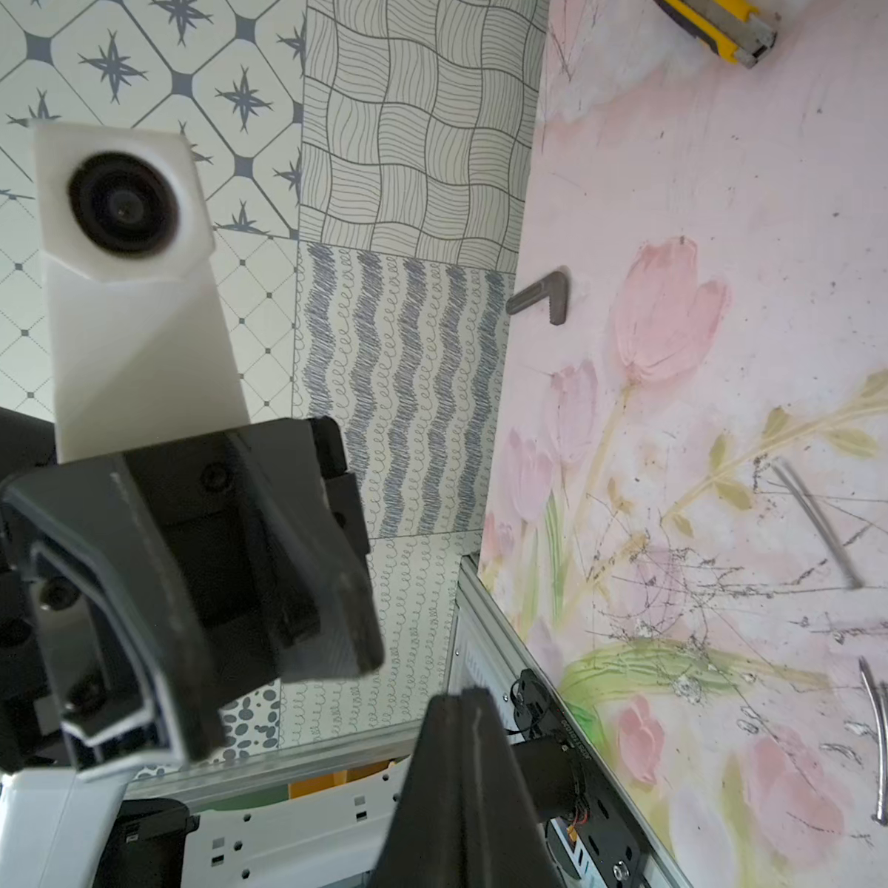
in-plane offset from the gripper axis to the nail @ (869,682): 21.6 centimeters right; 13.8 centimeters down
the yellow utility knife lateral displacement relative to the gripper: 18.1 centimeters right
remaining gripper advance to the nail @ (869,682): 11.9 centimeters
